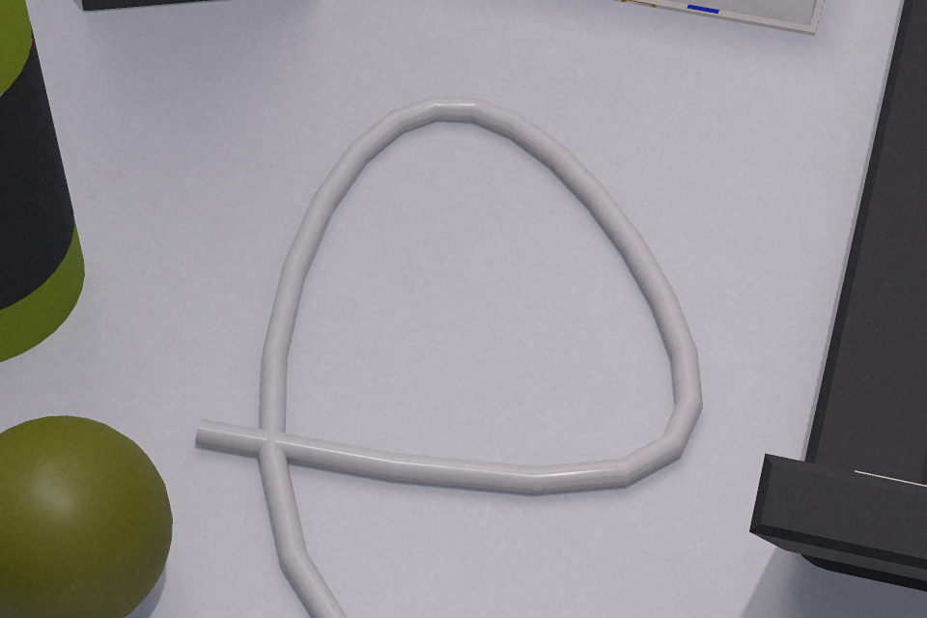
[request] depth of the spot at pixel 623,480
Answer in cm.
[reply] Roughly 41.7 centimeters.
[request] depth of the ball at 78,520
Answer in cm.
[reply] Roughly 37.3 centimeters.
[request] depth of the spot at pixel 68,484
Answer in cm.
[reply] Roughly 37.5 centimeters.
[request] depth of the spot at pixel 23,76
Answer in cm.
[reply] Roughly 40.3 centimeters.
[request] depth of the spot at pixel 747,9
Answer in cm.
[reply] Roughly 50.3 centimeters.
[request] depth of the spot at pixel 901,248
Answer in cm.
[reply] Roughly 44.2 centimeters.
